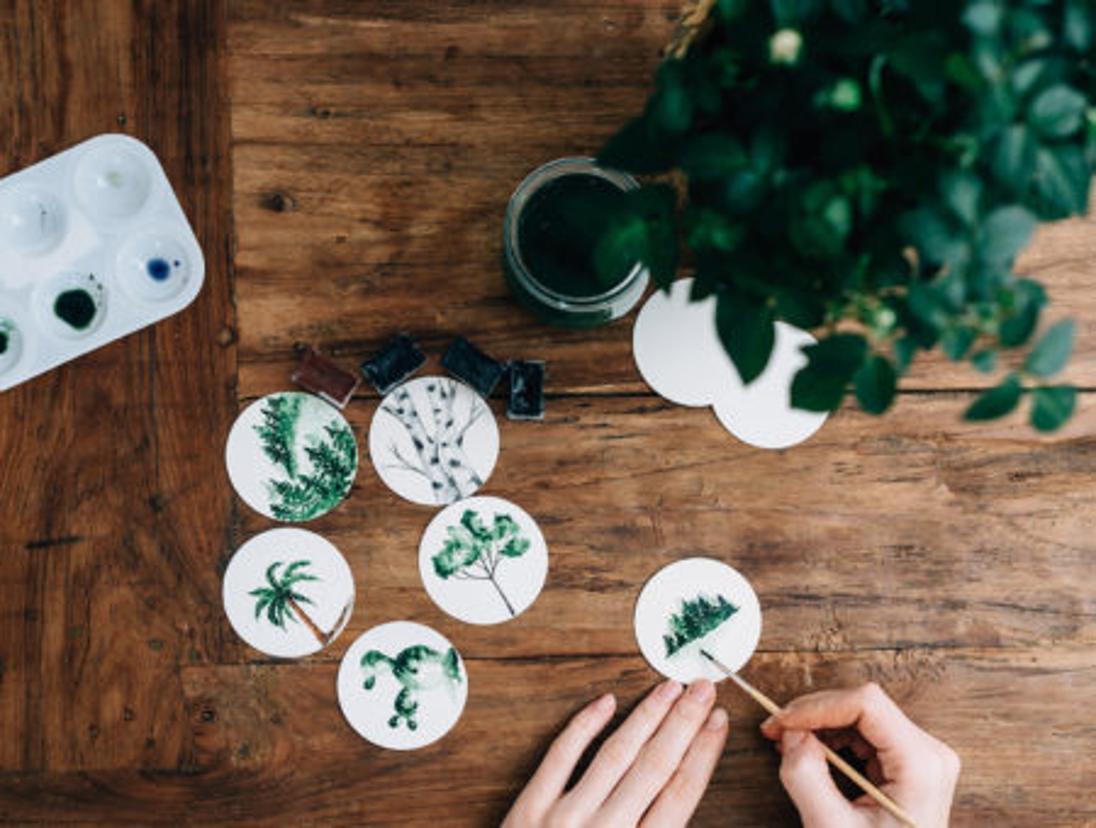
Camera distance of the round paper coaster located at (288, 592), in meters?
Answer: 0.632 metres
What's the distance from my viewpoint to the glass jar, in meters?
Answer: 0.595 metres
How far away from the viewer does point (960, 546) sit, in meters?
Answer: 0.648 metres
What depth would a depth sensor at the camera report for point (183, 281), in meters?
Answer: 0.637 metres
Is point (875, 705) less than 0.3 metres from the camera? Write 1 for yes and 0 for no.
Answer: 0
Depth to point (403, 264), please. Measure in meters.
Answer: 0.638 metres
Distance of the glass jar located at (549, 244) relative to the round paper coaster located at (288, 592), in meters?
Answer: 0.200 metres
